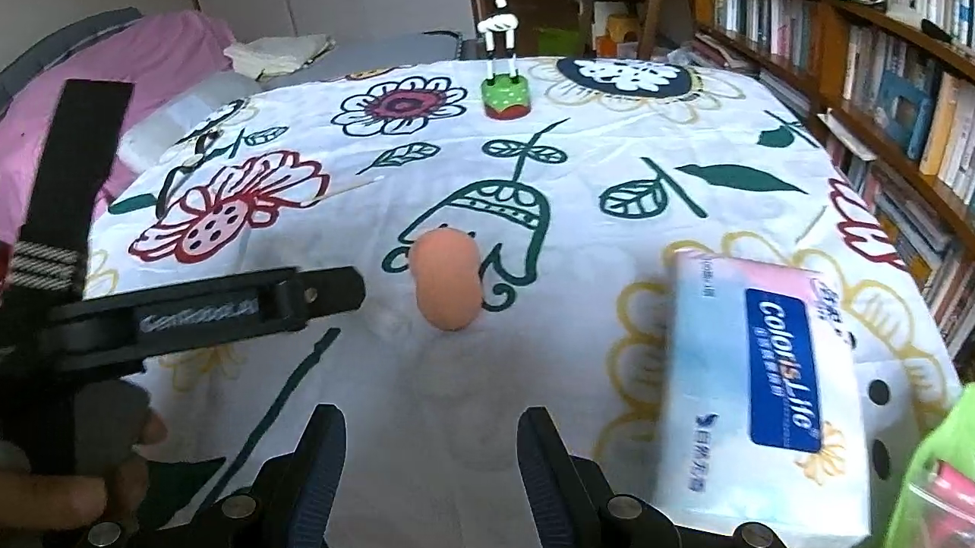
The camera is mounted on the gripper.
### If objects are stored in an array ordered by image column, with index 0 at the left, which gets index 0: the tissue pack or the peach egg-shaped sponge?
the peach egg-shaped sponge

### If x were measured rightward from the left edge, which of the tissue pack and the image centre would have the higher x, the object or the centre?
the object

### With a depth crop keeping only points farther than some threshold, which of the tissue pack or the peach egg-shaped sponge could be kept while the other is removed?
the peach egg-shaped sponge

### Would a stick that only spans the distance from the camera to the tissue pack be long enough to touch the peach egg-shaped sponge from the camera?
no

